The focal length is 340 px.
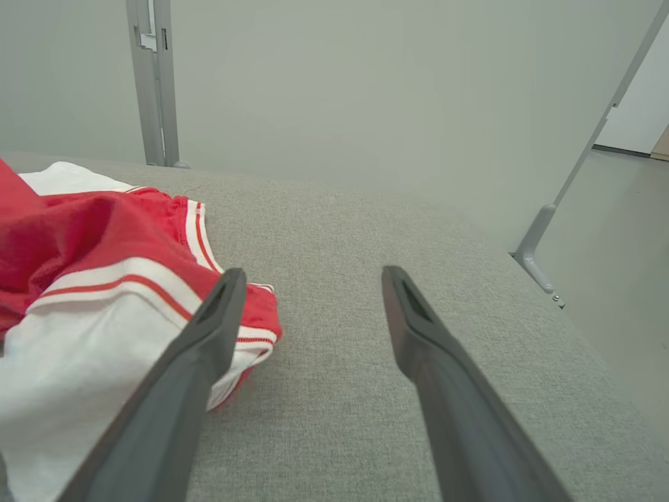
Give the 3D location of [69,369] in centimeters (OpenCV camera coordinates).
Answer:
(-10.1, 4.6, 12.0)

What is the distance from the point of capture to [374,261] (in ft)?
1.100

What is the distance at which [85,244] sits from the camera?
6.81 inches

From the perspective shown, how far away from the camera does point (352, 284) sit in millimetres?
299

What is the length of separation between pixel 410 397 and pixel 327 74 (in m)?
0.660

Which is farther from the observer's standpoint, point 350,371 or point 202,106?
point 202,106

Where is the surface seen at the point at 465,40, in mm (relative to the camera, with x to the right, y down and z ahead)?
(260, -420, 702)

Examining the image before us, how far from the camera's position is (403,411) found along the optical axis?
0.707 ft

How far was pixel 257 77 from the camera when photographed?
0.682 meters

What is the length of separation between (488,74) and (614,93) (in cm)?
31.5

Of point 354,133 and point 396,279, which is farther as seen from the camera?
point 354,133

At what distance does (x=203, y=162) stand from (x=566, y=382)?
0.751 metres

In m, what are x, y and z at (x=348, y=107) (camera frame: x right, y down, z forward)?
(0.029, -0.309, 0.741)

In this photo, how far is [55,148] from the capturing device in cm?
67.9

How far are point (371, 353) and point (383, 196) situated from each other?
0.967ft

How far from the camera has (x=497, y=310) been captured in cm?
31.9

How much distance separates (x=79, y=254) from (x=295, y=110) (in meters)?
0.634

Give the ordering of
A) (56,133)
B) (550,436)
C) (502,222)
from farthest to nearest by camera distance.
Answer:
(502,222)
(56,133)
(550,436)

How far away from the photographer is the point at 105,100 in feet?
2.130

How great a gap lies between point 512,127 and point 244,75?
612mm

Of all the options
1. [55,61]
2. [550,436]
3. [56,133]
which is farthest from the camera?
[56,133]

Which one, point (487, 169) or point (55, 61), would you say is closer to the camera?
point (55, 61)

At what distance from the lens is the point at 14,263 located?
175mm
